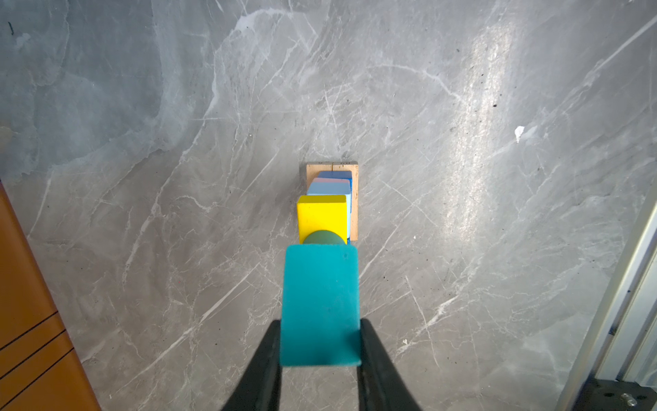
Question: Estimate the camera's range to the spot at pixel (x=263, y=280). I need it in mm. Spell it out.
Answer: two hundred eighty-six millimetres

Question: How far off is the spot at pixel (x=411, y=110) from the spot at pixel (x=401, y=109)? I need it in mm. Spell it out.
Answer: ten millimetres

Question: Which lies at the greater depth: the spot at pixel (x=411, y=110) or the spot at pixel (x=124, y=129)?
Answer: the spot at pixel (x=124, y=129)

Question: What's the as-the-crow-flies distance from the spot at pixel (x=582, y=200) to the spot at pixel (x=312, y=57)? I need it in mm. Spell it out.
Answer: two hundred eighty-four millimetres

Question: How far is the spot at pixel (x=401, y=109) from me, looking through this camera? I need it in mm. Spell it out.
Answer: two hundred eleven millimetres

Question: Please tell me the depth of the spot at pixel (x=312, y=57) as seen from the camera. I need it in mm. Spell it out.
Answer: two hundred six millimetres

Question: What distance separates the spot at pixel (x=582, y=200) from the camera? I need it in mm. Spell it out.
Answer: two hundred eighteen millimetres

